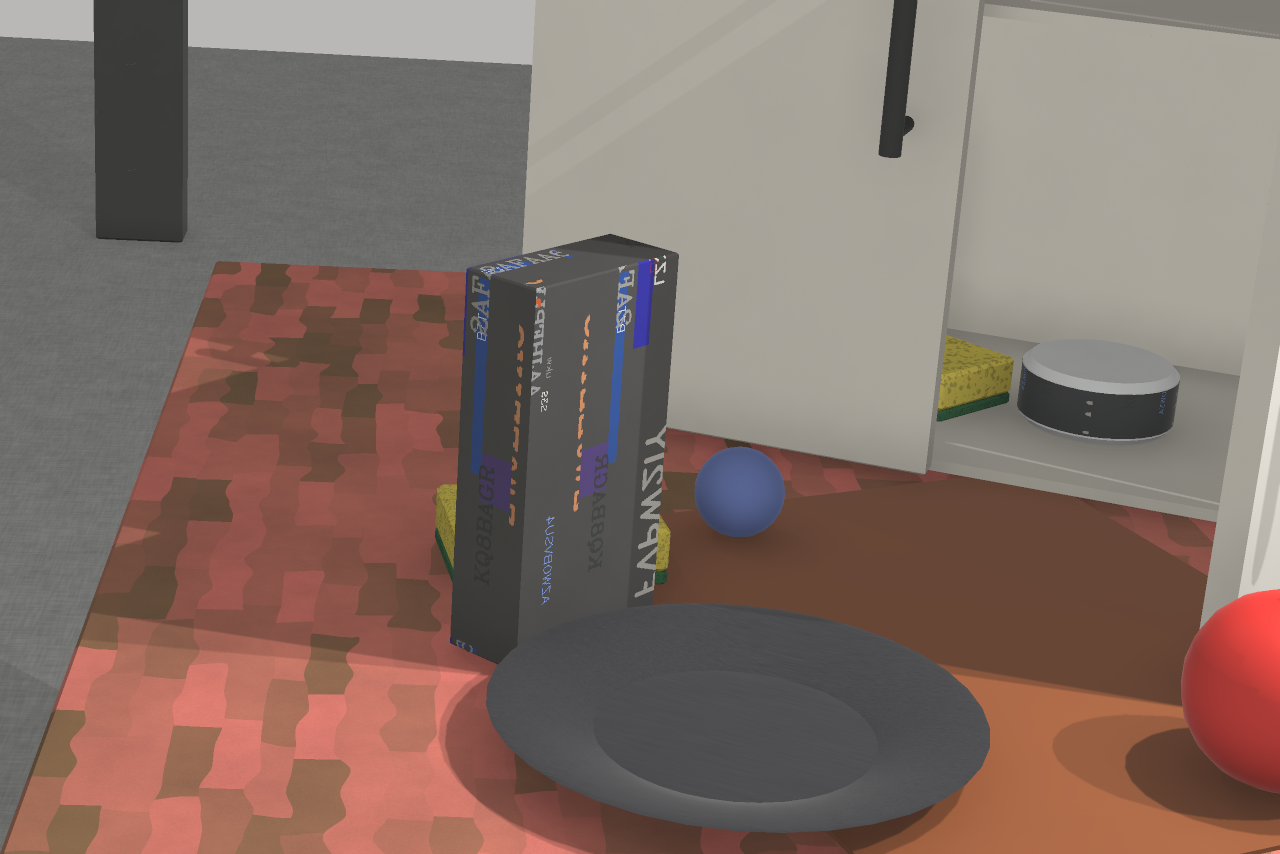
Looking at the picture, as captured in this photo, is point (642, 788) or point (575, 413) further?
point (575, 413)

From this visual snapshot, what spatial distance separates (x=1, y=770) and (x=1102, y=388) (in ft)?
4.275

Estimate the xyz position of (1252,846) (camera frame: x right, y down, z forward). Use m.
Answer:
(0.226, 0.154, 0.871)

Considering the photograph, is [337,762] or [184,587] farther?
[184,587]

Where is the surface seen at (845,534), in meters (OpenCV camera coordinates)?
(0.099, 0.052, 1.135)

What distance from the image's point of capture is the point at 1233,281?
1.381m

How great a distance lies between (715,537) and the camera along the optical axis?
1.120 metres

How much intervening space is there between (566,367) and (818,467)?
1.031 ft

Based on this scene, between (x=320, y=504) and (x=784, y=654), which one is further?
(x=320, y=504)

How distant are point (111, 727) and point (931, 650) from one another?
1.135ft

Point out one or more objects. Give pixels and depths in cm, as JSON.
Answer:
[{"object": "can", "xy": [1098, 391], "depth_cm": 125.1}, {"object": "plate", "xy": [738, 718], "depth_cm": 93.3}]

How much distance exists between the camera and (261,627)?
997mm

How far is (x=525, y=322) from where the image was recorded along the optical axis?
3.017 ft

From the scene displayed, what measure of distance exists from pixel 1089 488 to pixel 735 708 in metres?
0.332

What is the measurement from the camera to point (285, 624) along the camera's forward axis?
100.1 cm

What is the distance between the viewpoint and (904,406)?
1.205 metres

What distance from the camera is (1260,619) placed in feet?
2.922

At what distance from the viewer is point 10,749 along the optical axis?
223.1cm
